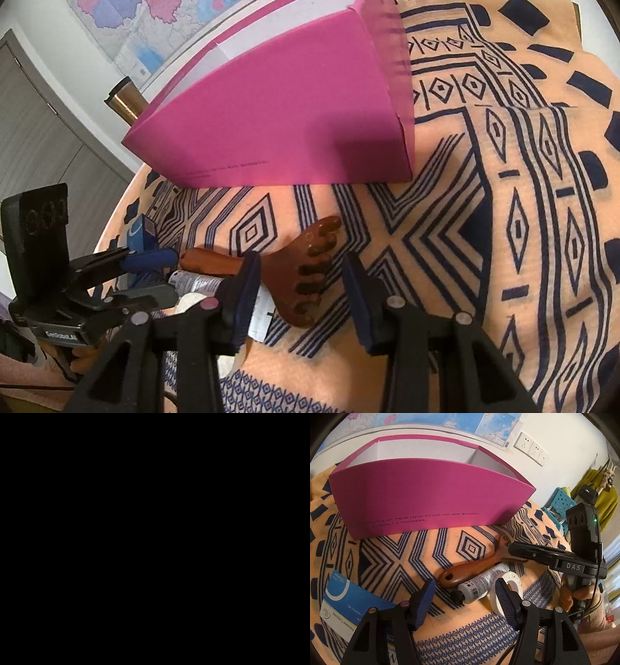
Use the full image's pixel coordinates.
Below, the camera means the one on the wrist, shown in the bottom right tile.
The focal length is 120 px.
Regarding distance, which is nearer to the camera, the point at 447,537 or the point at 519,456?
the point at 447,537

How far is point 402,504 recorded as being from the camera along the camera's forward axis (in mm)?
113

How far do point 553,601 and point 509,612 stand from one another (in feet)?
0.600

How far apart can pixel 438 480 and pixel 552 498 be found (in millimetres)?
975

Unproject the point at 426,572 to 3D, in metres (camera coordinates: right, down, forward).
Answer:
(-0.047, 0.028, 0.135)

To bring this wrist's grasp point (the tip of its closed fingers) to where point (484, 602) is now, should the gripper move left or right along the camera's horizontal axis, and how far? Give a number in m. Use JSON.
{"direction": "right", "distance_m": 0.024}

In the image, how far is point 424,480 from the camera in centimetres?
9.9

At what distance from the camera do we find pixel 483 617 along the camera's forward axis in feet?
0.411

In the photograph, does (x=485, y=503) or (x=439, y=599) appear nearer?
(x=439, y=599)

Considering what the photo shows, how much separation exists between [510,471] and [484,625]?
282 mm

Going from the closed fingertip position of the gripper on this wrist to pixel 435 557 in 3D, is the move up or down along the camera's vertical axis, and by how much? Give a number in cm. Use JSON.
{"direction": "up", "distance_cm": 2.4}

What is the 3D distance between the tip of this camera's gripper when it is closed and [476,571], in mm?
21

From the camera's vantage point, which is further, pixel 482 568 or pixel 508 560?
pixel 508 560

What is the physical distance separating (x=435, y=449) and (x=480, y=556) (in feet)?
0.998

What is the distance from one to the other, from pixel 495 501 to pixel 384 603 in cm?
19.0

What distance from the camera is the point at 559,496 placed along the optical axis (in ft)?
2.008

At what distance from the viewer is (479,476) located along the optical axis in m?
0.116

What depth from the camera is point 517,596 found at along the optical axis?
0.264 ft

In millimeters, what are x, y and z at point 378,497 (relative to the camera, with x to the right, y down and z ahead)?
(-88, -53, 89)

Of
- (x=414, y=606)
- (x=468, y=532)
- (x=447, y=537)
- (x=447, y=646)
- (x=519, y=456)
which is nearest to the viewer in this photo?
(x=414, y=606)

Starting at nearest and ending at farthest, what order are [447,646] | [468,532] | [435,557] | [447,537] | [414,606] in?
[414,606] < [447,646] < [435,557] < [447,537] < [468,532]

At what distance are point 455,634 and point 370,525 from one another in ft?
0.534

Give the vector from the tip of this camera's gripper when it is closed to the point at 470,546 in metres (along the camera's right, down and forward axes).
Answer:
(0.008, -0.039, 0.050)

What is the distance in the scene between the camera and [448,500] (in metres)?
0.137

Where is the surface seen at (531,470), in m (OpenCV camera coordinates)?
(0.336, -0.402, 0.444)

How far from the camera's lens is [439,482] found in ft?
0.352

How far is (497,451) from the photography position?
0.330 meters
